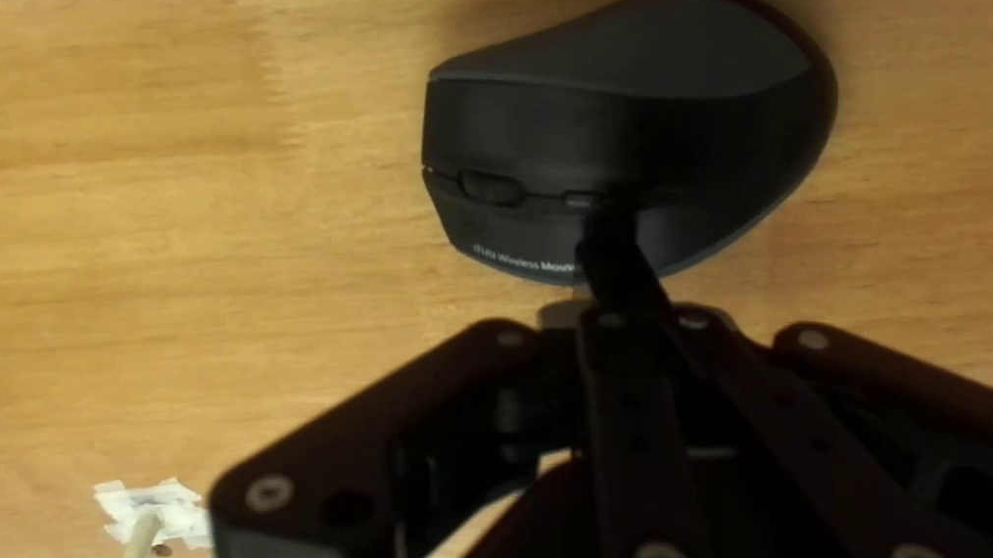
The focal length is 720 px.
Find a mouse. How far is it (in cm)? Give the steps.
Location: (520, 122)
Edges: (435, 209), (832, 73)
Apparent size = sqrt((832 - 435)**2 + (209 - 73)**2) = 420 px
Real size ~ 9.8 cm
Depth = focal length * real size / apparent size = 720 * 9.8 / 420 = 16.8 cm
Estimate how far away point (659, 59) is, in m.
0.15
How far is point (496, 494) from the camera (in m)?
0.12
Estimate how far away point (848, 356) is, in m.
0.12
